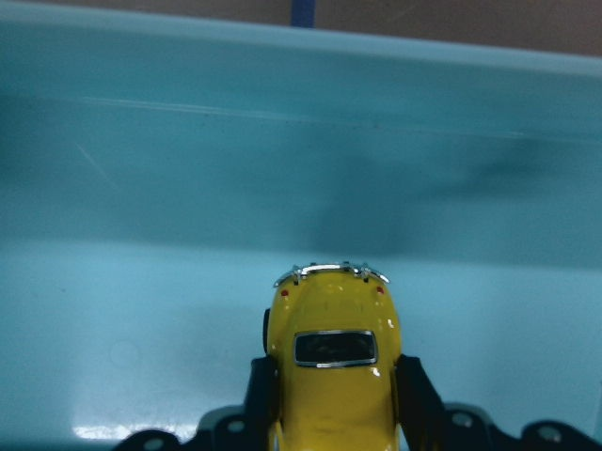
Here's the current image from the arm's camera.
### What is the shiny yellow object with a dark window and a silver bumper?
A toy car

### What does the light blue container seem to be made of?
Smooth plastic

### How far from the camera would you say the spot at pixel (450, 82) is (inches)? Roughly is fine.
roughly 5 in

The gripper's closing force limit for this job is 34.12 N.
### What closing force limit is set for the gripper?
The gripper's closing force limit is 34.12 N.

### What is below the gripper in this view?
The gripper is over the inside of a light blue container.

